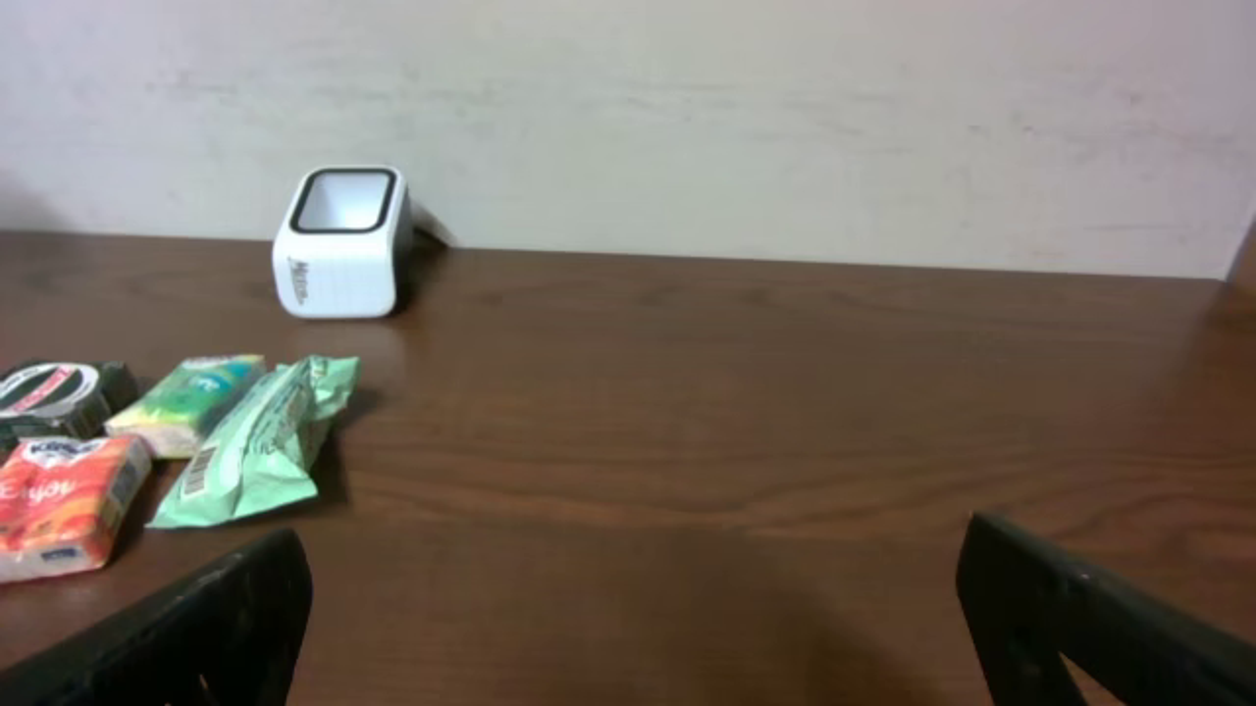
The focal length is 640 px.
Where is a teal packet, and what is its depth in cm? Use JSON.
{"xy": [246, 473], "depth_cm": 29.8}
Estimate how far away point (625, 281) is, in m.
0.564
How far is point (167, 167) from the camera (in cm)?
59.3
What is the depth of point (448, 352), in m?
0.457
